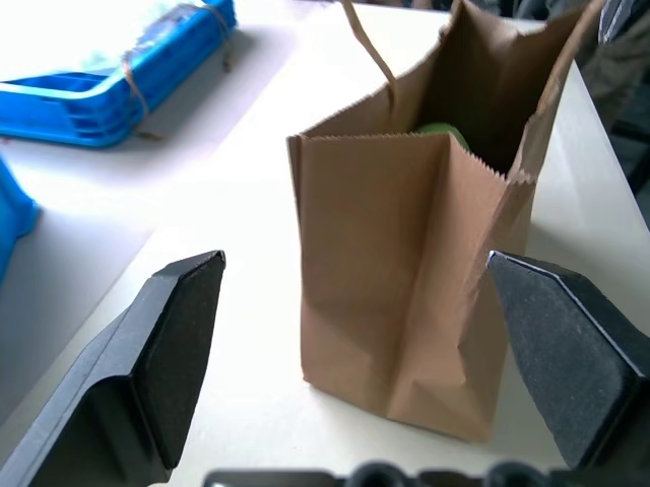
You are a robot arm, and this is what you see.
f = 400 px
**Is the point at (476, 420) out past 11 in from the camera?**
No.

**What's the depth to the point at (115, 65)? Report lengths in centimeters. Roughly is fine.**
37

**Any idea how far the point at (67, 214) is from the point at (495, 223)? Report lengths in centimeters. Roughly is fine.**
31

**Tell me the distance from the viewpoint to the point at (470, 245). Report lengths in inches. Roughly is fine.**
5

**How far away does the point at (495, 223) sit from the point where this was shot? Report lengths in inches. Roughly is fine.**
5

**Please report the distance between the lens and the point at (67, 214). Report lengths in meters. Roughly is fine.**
0.30

